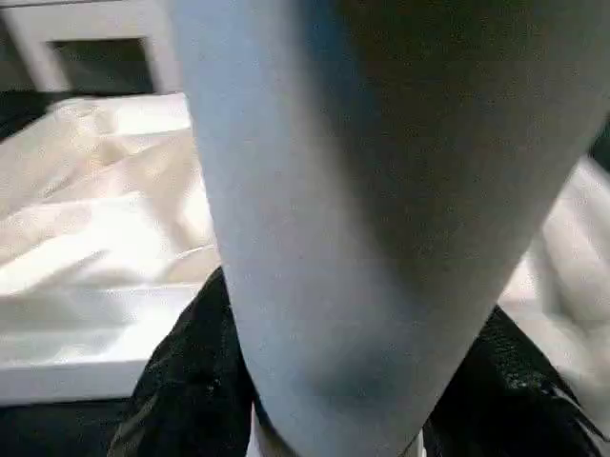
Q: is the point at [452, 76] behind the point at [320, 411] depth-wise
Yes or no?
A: no
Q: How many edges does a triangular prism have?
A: Nine edges
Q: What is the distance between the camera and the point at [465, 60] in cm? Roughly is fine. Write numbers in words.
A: four centimetres
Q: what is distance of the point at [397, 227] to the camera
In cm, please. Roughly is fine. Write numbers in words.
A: five centimetres
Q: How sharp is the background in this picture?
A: Blurry and out of focus
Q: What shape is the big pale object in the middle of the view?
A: It tapers like a cone, wide at the top and narrower with a rounded end at the bottom.
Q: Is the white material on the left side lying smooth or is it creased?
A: It is creased, with visible folds.
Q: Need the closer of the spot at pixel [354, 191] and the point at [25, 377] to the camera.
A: the spot at pixel [354, 191]
